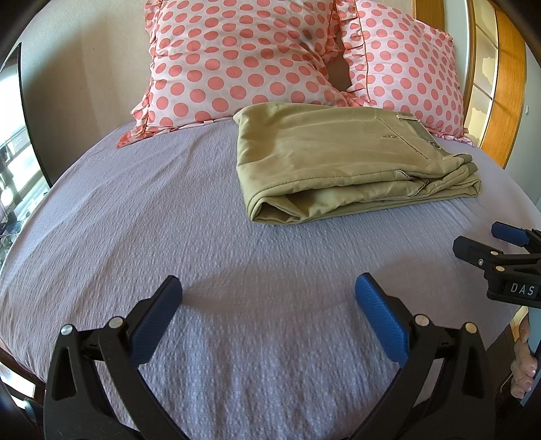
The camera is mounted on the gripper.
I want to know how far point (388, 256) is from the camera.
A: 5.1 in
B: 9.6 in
A
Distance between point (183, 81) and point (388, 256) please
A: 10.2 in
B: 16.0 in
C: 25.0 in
B
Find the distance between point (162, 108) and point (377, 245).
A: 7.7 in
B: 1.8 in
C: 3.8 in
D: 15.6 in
D
